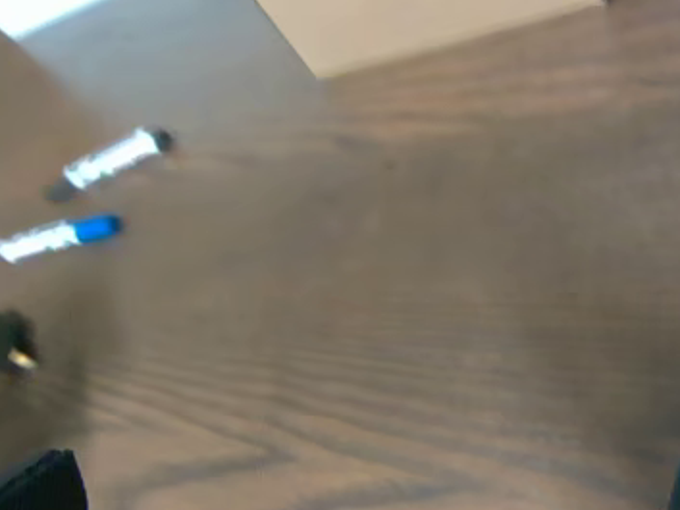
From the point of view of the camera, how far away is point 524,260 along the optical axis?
0.858ft

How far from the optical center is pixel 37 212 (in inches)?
21.88

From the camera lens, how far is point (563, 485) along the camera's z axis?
0.21 m

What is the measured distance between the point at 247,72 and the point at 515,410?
35.0 cm

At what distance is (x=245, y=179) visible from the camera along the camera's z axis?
1.336ft

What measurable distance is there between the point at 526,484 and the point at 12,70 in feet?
2.80

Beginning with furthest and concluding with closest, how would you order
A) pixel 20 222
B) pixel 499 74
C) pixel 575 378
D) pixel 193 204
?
pixel 20 222 → pixel 193 204 → pixel 499 74 → pixel 575 378

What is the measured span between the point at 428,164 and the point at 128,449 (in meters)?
0.22

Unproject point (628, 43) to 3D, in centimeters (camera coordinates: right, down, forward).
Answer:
(13.9, -10.2, 29.4)

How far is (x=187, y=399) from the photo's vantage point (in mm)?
329

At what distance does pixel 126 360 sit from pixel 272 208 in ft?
0.41

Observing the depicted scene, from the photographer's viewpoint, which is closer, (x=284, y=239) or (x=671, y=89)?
(x=671, y=89)

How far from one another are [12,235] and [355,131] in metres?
0.35

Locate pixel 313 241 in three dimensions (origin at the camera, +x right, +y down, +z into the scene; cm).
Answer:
(-1.4, -0.7, 34.1)

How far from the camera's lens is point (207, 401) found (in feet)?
1.05

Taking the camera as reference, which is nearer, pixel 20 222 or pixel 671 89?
pixel 671 89

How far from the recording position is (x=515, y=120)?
307mm

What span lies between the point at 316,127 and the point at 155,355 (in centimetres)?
16.8

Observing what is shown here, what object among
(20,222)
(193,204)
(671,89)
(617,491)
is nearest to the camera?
(617,491)

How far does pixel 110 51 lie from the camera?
67.6 cm

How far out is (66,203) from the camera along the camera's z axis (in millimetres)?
534

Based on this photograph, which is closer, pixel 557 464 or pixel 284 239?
pixel 557 464

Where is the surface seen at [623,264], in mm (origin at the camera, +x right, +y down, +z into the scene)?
(110, 4, 236)
